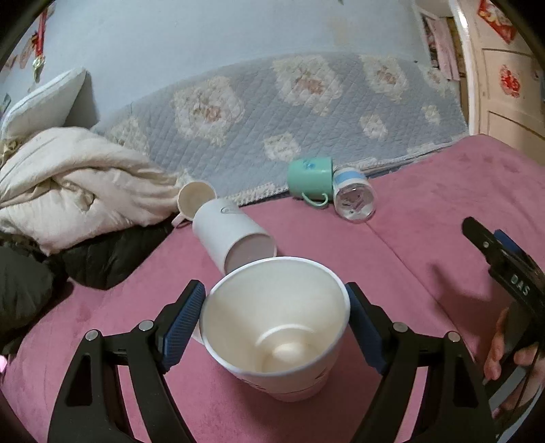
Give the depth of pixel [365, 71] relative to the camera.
18.7 inches
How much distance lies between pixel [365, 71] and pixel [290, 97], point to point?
11.1 inches
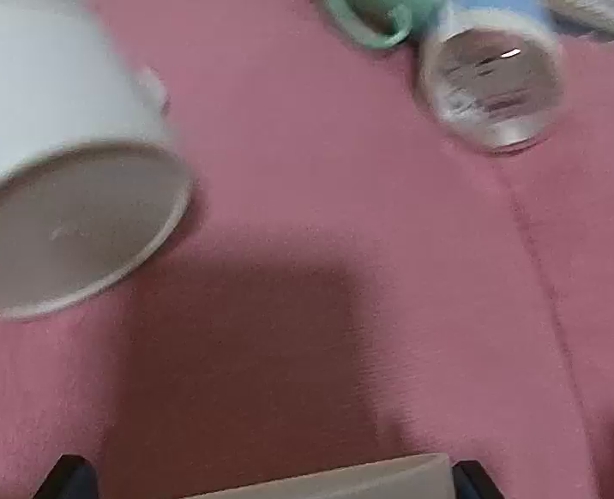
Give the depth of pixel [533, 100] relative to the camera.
10.5 inches
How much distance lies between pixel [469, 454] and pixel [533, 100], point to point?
7.6 inches
